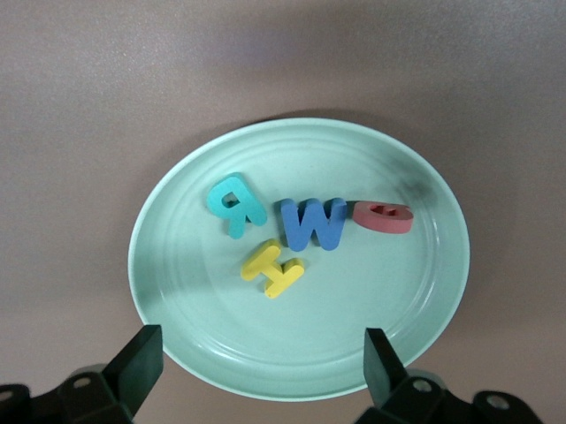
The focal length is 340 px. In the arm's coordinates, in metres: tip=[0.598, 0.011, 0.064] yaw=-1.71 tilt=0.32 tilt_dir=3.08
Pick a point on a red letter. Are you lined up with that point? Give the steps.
Red letter: at (383, 216)
Spot straight below the gripper: (266, 278)
Offset right in the picture ≈ 0.063 m
Offset up in the picture ≈ 0.049 m
Picture right, in the arm's axes = (cos(yaw), sin(yaw)) = (cos(-1.71), sin(-1.71)) = (-0.139, -0.990)
Picture up, in the arm's axes = (-sin(yaw), cos(yaw)) = (0.990, -0.139)
Move = offset right × picture right + offset up × picture up = 0.063 × (-0.139, -0.990) + 0.049 × (0.990, -0.139) = (0.040, -0.069) m
New position = tip + move = (0.598, 0.011) + (0.040, -0.069) = (0.638, -0.058) m
Length of the move = √(0.040² + (-0.069)²) = 0.080 m
Lined up (within 0.02 m)? 0.080 ≥ 0.02, so no
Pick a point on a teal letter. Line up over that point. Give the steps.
Teal letter: at (234, 205)
Spot straight below the gripper: (266, 278)
Offset right in the picture ≈ -0.017 m
Offset up in the picture ≈ 0.050 m
Picture right, in the arm's axes = (cos(yaw), sin(yaw)) = (cos(-1.71), sin(-1.71)) = (-0.139, -0.990)
Picture up, in the arm's axes = (-sin(yaw), cos(yaw)) = (0.990, -0.139)
Move = offset right × picture right + offset up × picture up = -0.017 × (-0.139, -0.990) + 0.050 × (0.990, -0.139) = (0.052, 0.010) m
New position = tip + move = (0.598, 0.011) + (0.052, 0.010) = (0.650, 0.021) m
Length of the move = √(0.052² + 0.010²) = 0.053 m
Lined up before moving (within 0.02 m)? 0.053 ≥ 0.02, so no
